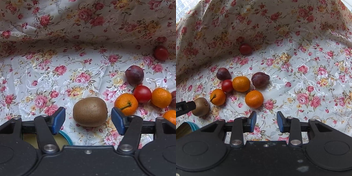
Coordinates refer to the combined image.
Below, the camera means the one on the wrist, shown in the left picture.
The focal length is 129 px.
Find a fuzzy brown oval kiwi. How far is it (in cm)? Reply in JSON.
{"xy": [90, 111], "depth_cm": 19.9}
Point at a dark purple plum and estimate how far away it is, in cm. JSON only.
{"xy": [134, 75], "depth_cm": 23.7}
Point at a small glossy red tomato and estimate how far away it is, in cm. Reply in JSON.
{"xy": [142, 94], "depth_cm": 22.3}
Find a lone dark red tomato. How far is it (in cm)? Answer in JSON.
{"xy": [161, 53], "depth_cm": 26.6}
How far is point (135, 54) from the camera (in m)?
0.292
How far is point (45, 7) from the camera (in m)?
0.222
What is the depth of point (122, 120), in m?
0.104
